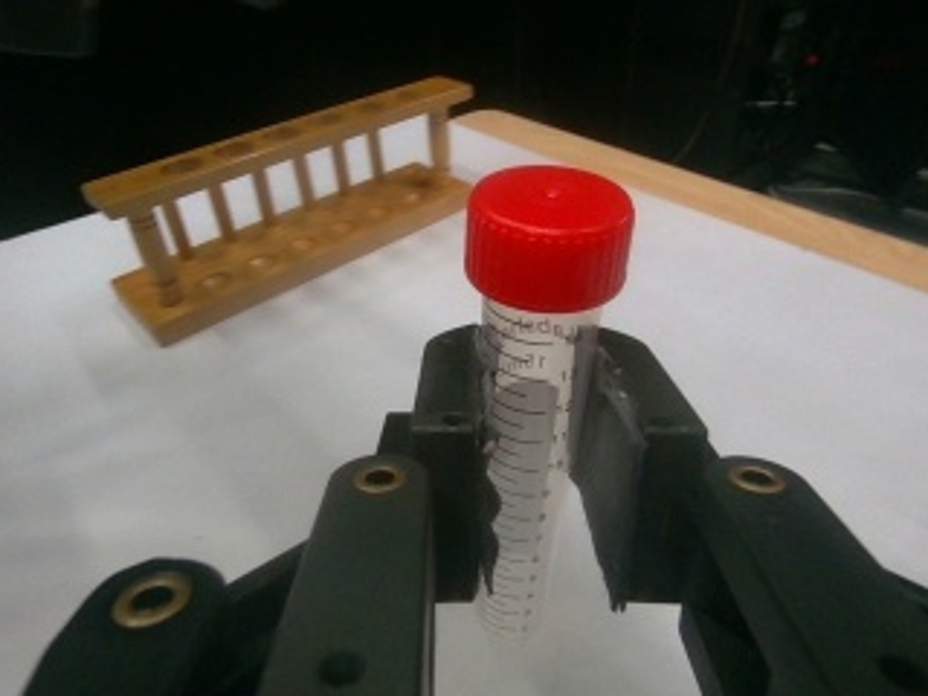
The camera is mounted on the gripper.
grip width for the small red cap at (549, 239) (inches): 0.7
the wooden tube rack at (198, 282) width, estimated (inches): 3.4
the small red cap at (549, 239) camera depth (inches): 2.4
